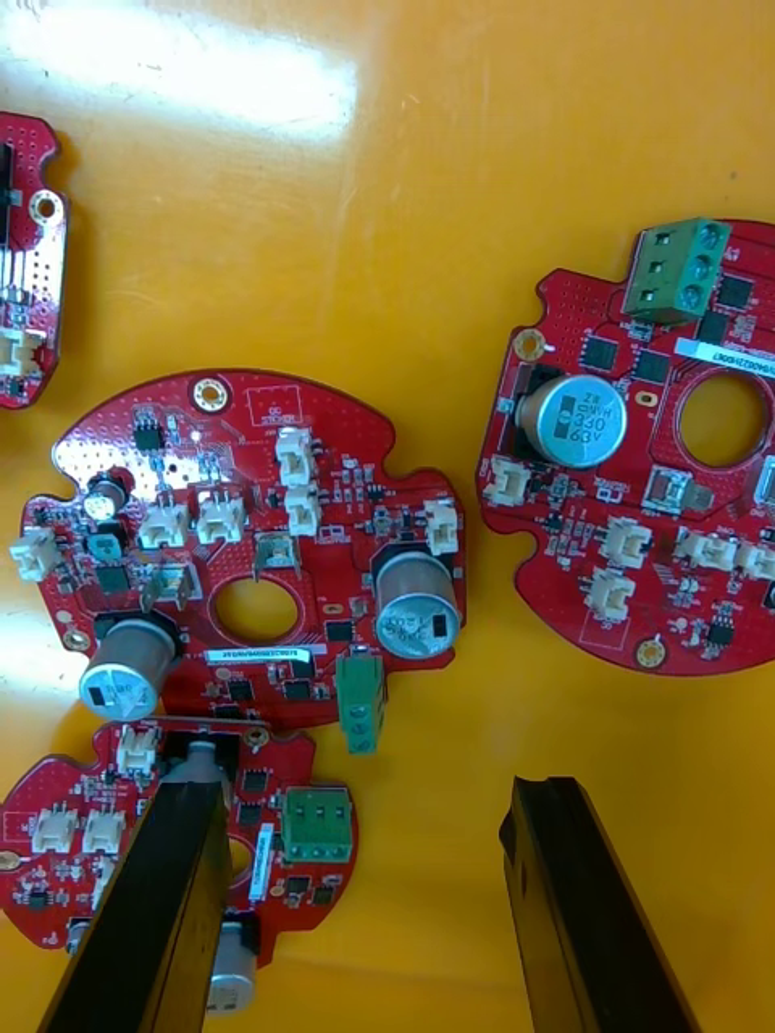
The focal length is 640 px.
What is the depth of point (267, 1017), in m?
0.192
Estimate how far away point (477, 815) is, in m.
0.167
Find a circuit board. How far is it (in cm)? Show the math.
Pixel: (33, 228)
Edge pixels: (33, 118), (33, 401)
Apparent span = 401 - 118 = 283 px
Actual span ≈ 4.9 cm
Depth = focal length * actual span / apparent span = 640 * 4.9 / 283 = 11.1 cm
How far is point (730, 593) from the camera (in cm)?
12.9
